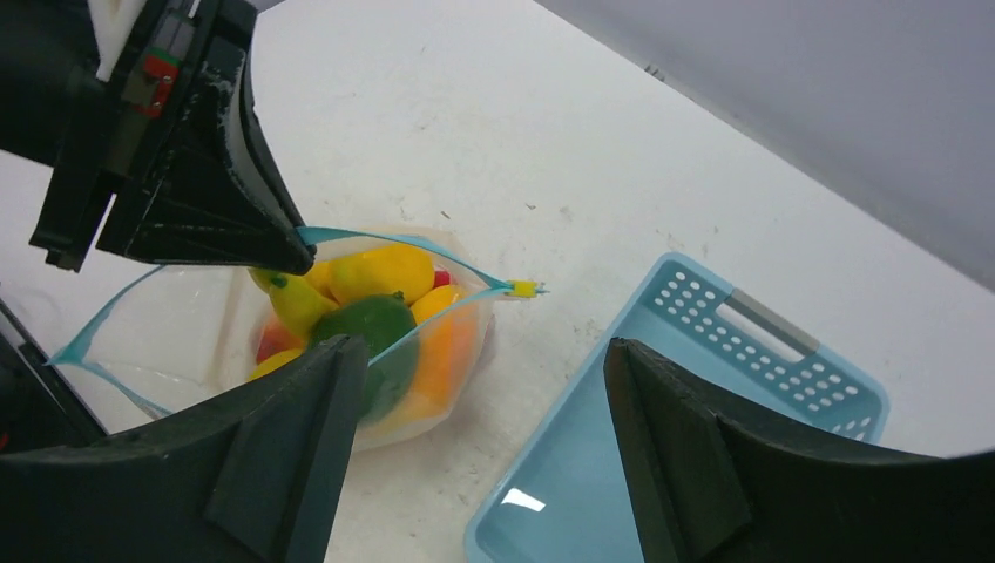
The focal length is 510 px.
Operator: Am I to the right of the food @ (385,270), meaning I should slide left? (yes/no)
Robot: Yes
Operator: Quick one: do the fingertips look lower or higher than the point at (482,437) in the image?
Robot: Higher
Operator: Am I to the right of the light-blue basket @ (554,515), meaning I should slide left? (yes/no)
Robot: No
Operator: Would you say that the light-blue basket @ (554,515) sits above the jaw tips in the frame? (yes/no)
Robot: No
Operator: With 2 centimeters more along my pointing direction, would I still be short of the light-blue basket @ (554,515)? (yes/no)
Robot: Yes
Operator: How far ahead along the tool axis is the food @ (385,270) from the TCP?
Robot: Around 14.6 centimeters
